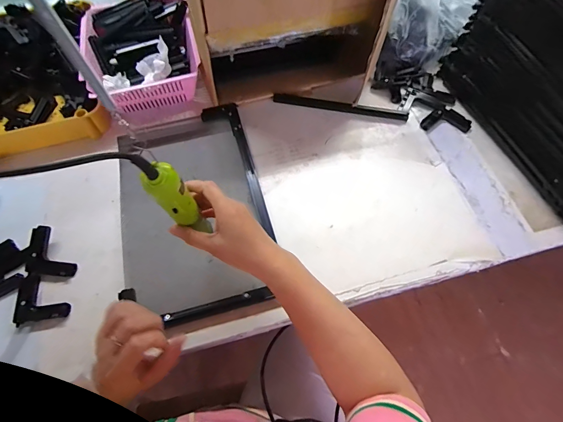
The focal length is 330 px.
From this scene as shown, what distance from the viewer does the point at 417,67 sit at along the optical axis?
0.72 metres

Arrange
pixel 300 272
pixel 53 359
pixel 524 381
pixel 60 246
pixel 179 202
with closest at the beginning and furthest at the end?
pixel 179 202 < pixel 300 272 < pixel 53 359 < pixel 60 246 < pixel 524 381

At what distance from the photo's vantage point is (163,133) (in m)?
0.66

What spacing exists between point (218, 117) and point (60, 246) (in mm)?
372

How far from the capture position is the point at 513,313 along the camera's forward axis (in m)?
1.22

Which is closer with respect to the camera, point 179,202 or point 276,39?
point 179,202

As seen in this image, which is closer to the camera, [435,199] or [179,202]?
[179,202]

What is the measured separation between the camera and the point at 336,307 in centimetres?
37.3

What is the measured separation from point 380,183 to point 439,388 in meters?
0.91

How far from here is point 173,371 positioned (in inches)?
46.61

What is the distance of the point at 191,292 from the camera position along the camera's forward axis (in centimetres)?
52.4

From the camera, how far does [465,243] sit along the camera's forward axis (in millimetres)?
561

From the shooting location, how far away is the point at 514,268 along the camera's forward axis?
124.7 cm

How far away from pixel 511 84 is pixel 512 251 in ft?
1.02

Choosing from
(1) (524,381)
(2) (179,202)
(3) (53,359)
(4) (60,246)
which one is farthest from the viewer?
(1) (524,381)

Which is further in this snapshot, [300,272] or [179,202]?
[300,272]

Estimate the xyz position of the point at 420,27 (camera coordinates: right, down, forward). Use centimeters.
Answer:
(28.7, -38.2, 69.2)

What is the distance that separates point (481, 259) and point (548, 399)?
3.181 feet

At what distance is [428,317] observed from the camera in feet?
3.99

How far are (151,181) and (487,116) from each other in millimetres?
666

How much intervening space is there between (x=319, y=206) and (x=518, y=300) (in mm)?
1078

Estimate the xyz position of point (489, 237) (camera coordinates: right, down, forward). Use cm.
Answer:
(35.0, 4.5, 56.6)

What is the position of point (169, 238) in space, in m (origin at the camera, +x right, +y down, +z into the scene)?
(-0.192, 0.047, 0.555)
